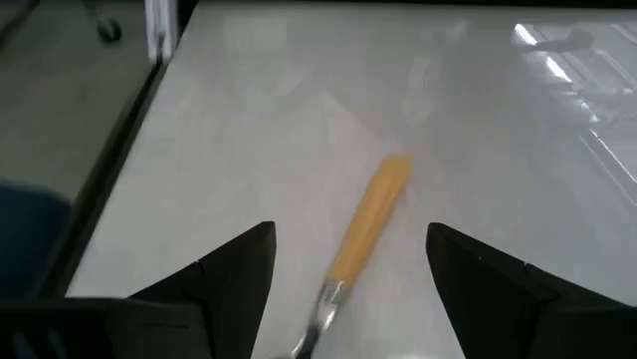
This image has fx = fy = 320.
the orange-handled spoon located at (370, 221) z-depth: 17.8 centimeters.
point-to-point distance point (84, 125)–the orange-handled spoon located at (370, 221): 23.4 centimeters.
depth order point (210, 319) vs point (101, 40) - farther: Point (101, 40).
